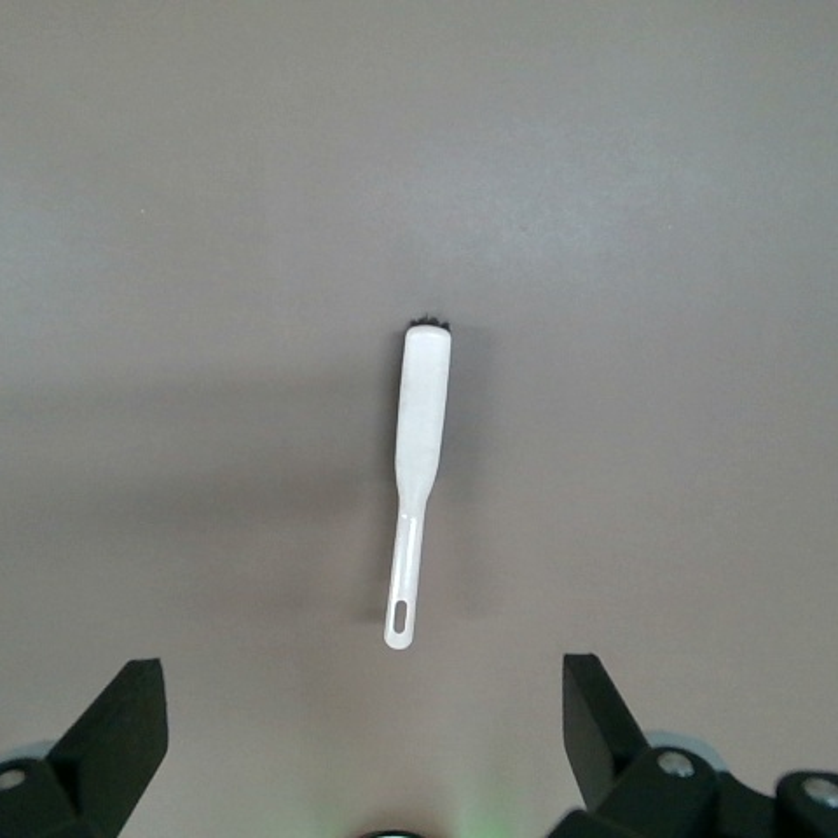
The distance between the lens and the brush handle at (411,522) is 0.608 m.
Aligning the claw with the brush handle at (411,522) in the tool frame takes 0.016 m right and 0.082 m down.
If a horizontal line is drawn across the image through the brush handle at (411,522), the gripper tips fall below it.
